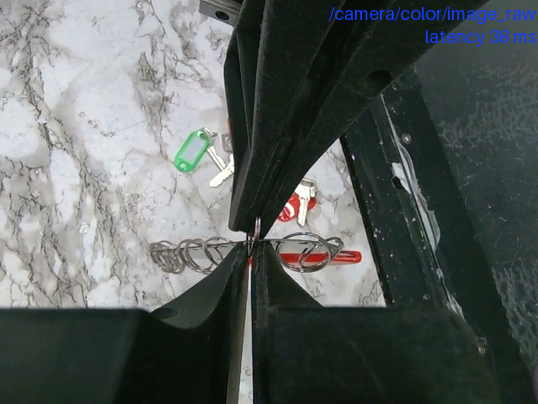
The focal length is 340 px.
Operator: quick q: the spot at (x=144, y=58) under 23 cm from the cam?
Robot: no
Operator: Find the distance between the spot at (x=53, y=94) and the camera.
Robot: 34.9 cm
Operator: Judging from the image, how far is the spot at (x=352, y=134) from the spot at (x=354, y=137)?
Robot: 0.5 cm
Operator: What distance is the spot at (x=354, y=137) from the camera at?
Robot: 40.0 cm
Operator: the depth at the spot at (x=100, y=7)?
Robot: 39.5 cm
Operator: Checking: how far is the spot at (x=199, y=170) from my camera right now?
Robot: 35.0 cm
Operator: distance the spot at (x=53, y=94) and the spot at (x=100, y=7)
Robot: 12.7 cm
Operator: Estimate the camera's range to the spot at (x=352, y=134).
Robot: 40.1 cm
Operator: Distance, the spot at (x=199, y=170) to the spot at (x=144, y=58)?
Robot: 14.9 cm
